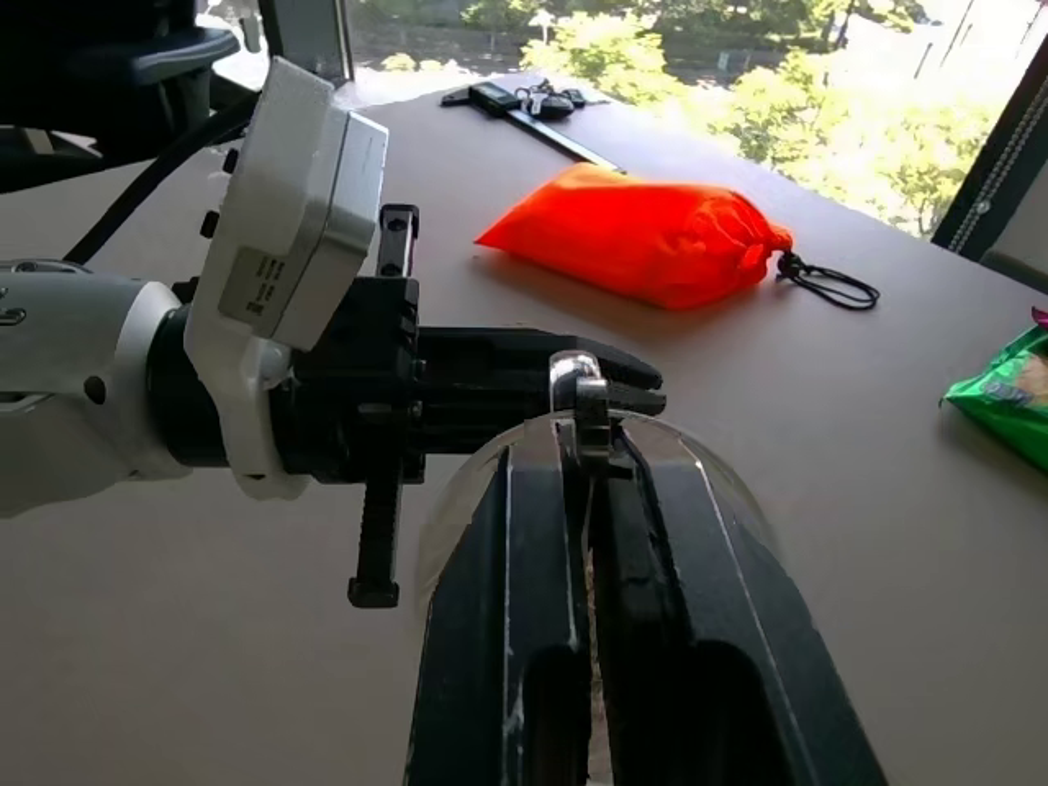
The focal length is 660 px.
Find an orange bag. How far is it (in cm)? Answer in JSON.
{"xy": [664, 244], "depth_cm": 42.6}
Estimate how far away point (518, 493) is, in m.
0.07
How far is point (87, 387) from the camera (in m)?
0.16
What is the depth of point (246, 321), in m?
0.14
